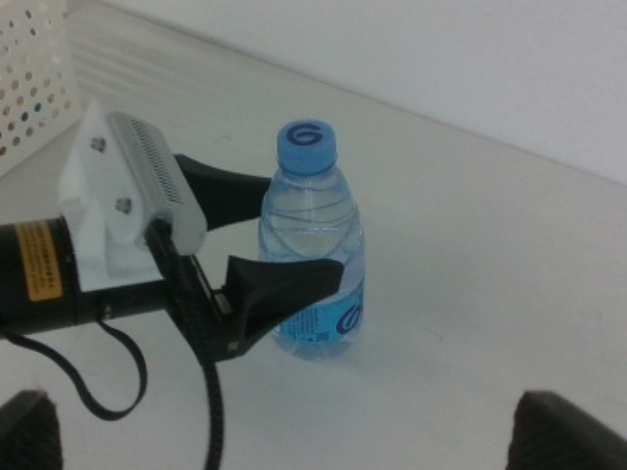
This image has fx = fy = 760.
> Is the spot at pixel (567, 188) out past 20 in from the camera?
Yes
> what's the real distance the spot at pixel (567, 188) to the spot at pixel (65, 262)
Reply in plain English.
Around 16.5 in.
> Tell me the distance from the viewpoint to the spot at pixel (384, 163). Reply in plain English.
I'd estimate 25.6 in.
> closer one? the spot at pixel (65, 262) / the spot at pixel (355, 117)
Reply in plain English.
The spot at pixel (65, 262) is nearer the lens.
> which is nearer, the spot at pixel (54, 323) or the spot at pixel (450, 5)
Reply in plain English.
The spot at pixel (54, 323), by the look of it.
